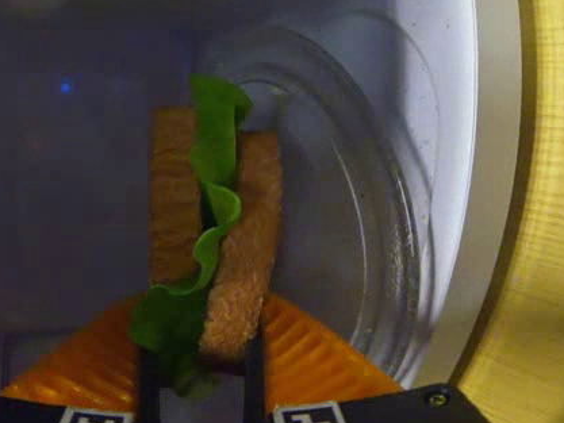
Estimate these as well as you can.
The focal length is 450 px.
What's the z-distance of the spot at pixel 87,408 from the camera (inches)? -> Looks like 2.9 inches.
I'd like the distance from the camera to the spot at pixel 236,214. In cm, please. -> Maybe 12.0 centimetres.
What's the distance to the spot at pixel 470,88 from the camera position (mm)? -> Looks like 124 millimetres.
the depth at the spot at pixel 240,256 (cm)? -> It's 12.1 centimetres away.
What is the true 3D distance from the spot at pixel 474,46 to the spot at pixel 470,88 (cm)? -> The distance is about 1.5 centimetres.
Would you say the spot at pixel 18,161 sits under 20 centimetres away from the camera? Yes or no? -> No
